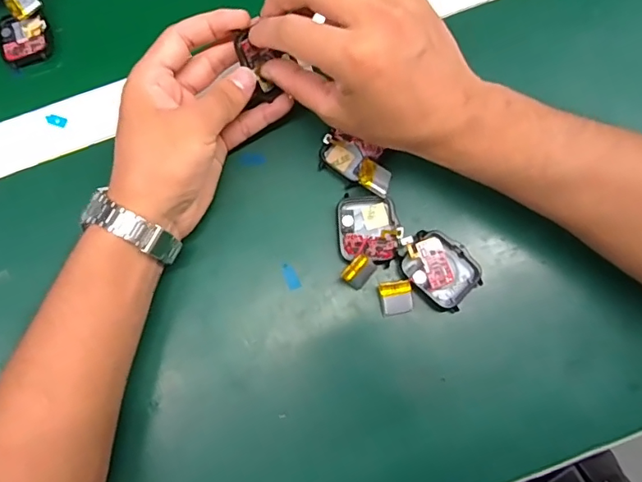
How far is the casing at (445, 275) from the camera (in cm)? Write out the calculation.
Edges: (403, 238), (465, 297)
Actual size ≈ 5.4 cm
Apparent size = √((465 − 403)² + (297 − 238)²) = 86 px
Focal length ≈ 490 px
Distance from the camera = focal length × actual size / apparent size = 490 × 5.4 / 86 = 30.8 cm
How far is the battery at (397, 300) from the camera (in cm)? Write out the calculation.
Edges: (392, 281), (397, 315)
Actual size ≈ 2.1 cm
Apparent size = √((397 − 392)² + (315 − 281)²) = 34 px
Distance from the camera = focal length × actual size / apparent size = 490 × 2.1 / 34 = 30.3 cm
